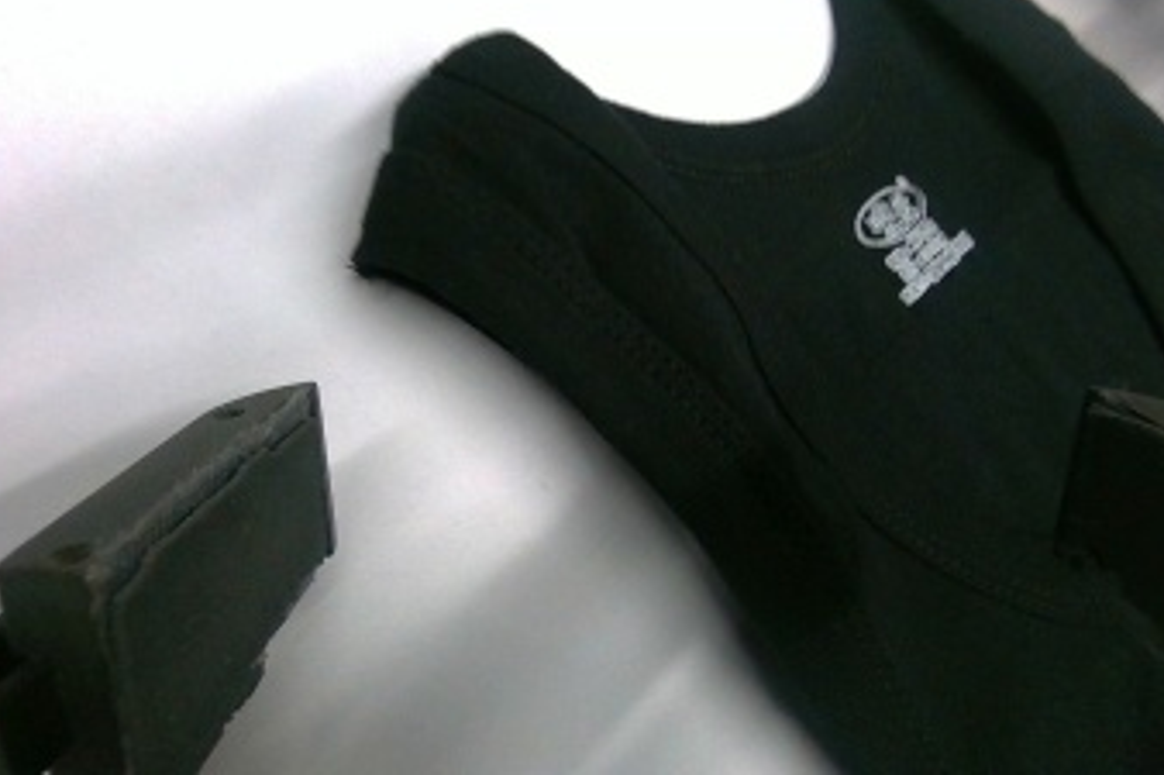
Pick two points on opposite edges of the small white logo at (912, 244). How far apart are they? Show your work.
Physical span ~ 2.3 cm
Opposite edges: (867, 199), (943, 275)
Span in the image = sqrt((943 - 867)**2 + (275 - 199)**2) = 107 px
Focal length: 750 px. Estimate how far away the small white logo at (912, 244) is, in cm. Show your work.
Depth = focal length * physical span / span in the image = 750 * 2.3 / 107 = 16.1 cm
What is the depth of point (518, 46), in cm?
14.0
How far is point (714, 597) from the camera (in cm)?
12.1
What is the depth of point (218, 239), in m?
0.114
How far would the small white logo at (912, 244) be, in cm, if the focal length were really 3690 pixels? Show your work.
Depth = focal length * physical span / span in the image = 3690 * 2.3 / 107 = 79.3 cm
